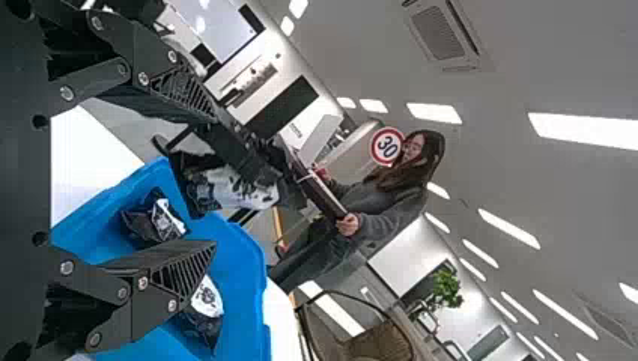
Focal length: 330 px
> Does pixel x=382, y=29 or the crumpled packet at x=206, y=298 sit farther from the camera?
pixel x=382, y=29
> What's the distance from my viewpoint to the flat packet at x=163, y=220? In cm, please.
42 centimeters
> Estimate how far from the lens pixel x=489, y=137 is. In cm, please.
368 centimeters
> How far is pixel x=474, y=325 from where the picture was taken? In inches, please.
279 inches
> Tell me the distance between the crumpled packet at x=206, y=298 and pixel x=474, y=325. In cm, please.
812 centimeters
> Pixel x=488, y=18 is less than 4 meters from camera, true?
yes
